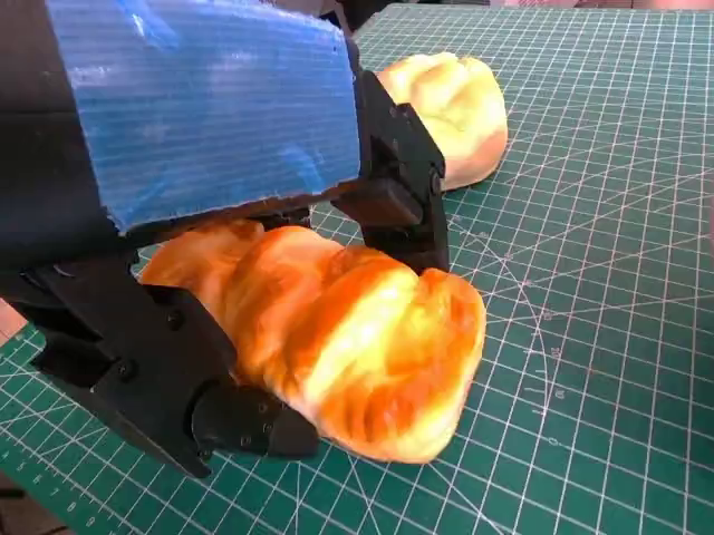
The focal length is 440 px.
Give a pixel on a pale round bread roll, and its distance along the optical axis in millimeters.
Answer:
[447,101], 194 millimeters

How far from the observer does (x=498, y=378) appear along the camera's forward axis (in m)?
0.15

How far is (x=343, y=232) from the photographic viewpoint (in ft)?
0.68

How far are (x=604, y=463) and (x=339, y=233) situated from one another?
0.14m

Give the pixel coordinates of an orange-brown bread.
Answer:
(335, 341)

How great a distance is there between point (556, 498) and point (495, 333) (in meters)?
0.06

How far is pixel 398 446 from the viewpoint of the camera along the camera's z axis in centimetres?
10.4

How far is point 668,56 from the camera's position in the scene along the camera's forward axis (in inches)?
10.84

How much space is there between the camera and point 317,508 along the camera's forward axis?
13.0 cm

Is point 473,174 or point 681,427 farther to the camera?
point 473,174

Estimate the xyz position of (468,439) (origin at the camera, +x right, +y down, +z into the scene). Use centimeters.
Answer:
(3.6, 5.4, 13.8)

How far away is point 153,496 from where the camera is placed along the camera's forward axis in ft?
0.46

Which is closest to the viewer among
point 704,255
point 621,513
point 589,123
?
point 621,513

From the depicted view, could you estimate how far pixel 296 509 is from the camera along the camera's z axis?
5.15 inches

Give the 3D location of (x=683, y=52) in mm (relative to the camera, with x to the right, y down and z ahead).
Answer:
(208, -138, 275)

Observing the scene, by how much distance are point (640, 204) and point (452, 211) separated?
0.272 feet

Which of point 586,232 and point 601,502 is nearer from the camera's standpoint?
point 601,502

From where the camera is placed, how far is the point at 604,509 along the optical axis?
0.396 feet

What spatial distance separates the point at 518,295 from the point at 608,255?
0.04 metres
